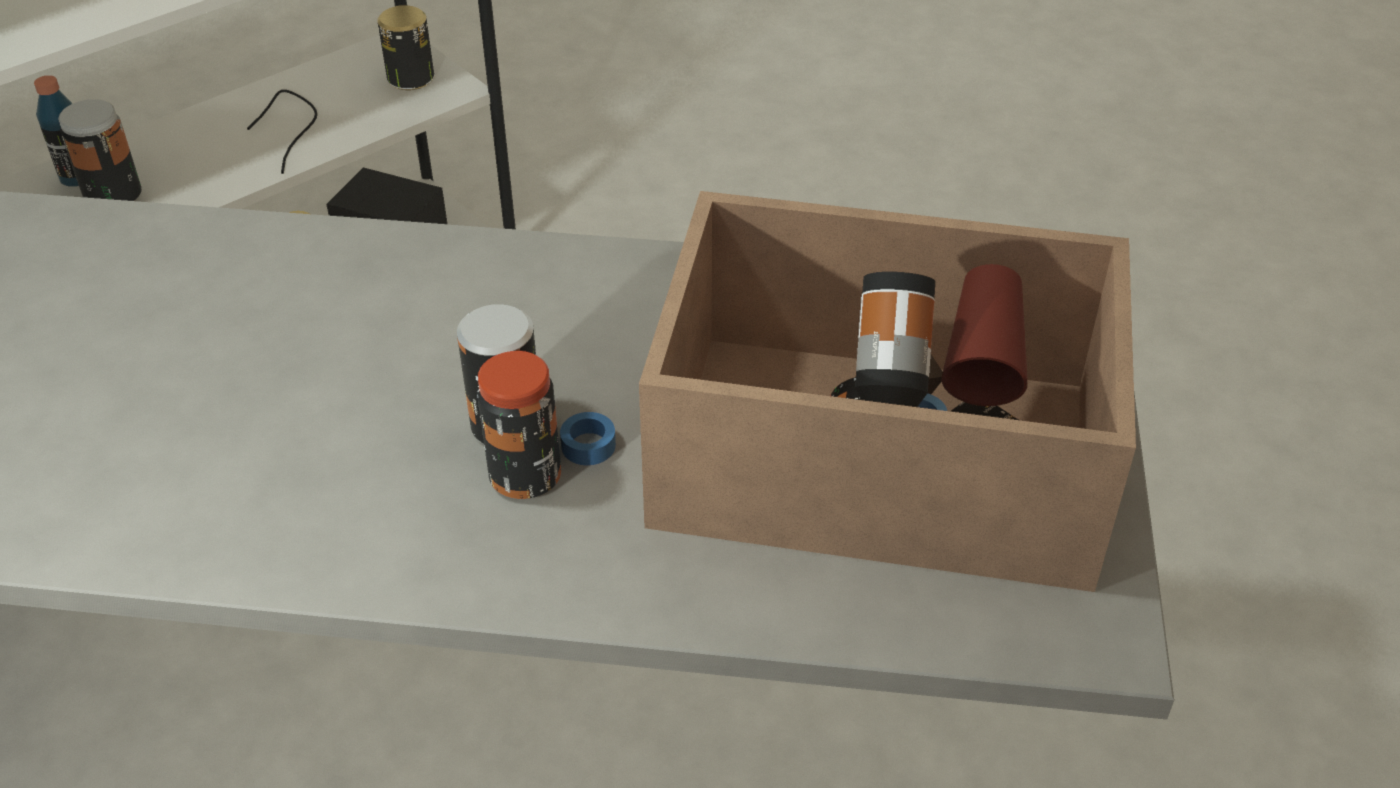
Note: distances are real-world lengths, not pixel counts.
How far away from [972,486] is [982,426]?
0.212 ft

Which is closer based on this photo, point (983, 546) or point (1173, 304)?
point (983, 546)

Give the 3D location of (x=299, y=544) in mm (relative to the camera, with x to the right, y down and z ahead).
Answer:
(-341, 128, 1275)

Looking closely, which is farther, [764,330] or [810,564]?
[764,330]

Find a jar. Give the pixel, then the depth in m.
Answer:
[519,424], 1.243 m

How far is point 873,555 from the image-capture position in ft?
4.12

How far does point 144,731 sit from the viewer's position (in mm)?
1861

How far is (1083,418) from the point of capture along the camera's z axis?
4.435ft

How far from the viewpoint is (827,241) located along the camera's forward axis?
1352 millimetres

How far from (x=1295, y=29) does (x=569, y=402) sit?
2.29 meters

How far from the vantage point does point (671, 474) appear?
48.64 inches

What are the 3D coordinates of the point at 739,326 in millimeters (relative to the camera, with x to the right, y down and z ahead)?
(38, -65, 1441)

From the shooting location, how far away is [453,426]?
4.522 feet

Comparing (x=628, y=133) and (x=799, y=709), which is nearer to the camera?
(x=799, y=709)

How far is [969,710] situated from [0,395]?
117.2cm

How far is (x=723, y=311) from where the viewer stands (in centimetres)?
143.1

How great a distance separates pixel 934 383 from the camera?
1.28 metres

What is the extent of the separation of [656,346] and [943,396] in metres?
0.33
